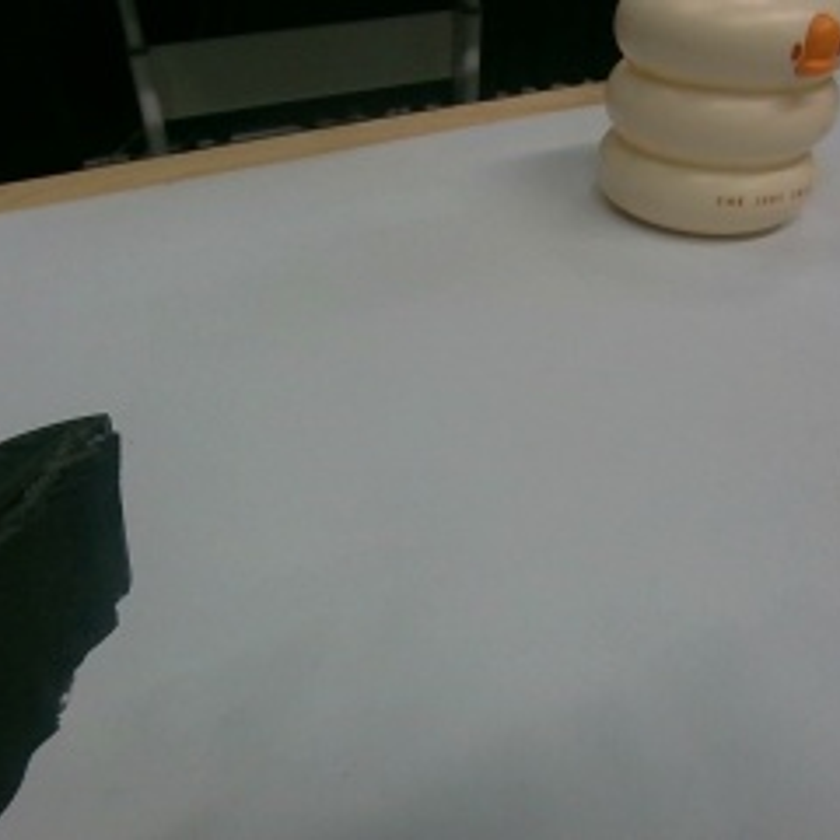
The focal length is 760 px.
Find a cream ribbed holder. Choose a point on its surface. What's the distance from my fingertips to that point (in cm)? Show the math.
Where the fingertips would meet: pixel (491, 471), depth ≈ 11.4 cm
Cream ribbed holder: pixel (722, 92), depth ≈ 31.2 cm
Forward = object depth - fingertip depth = 31.2 - 11.4 = 19.8 cm
Right of the fingertips ≈ 11.3 cm
Down from the fingertips ≈ -14.3 cm
Straight-line distance = √(forward² + right² + down²) = √(19.8² + 11.3² + (-14.3)²) = 26.9 cm
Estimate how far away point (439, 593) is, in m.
0.198
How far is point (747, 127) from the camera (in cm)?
31.5
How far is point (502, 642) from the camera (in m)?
0.186
